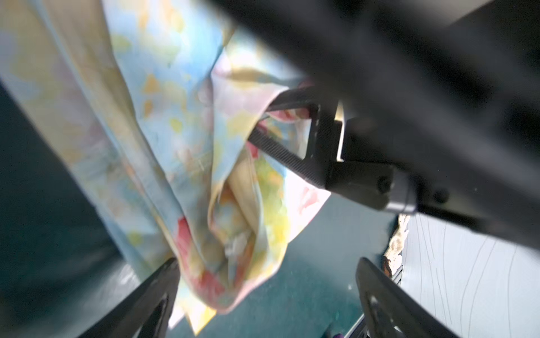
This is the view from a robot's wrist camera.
The spot at pixel (188, 100) — depth (meters)? -> 0.106 m
Camera distance of the spot at pixel (138, 311) (meters)? -> 0.066 m
what depth is the spot at pixel (332, 203) at
Answer in meters. -> 0.246 m
Of the spot at pixel (441, 233) and the spot at pixel (71, 116), which one is farther from the camera? -> the spot at pixel (441, 233)
